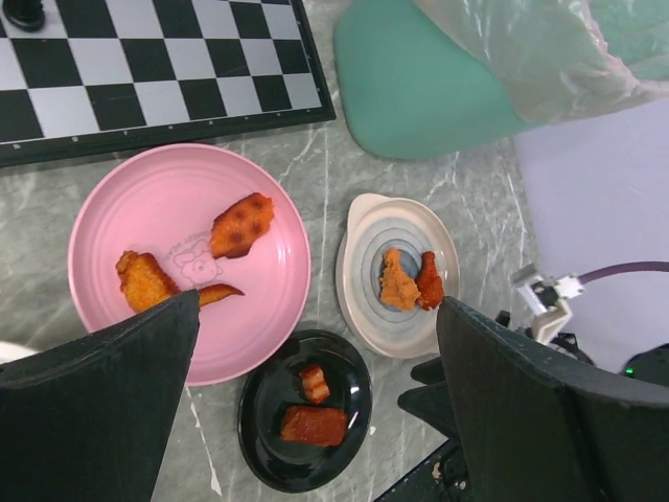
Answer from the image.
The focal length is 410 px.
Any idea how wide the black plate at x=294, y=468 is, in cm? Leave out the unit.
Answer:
15.0
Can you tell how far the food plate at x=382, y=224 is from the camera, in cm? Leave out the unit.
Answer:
47.7
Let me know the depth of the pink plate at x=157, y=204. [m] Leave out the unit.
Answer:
0.340
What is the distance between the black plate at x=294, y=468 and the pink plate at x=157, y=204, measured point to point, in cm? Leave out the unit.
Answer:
26.8
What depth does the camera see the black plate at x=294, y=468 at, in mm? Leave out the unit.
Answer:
380
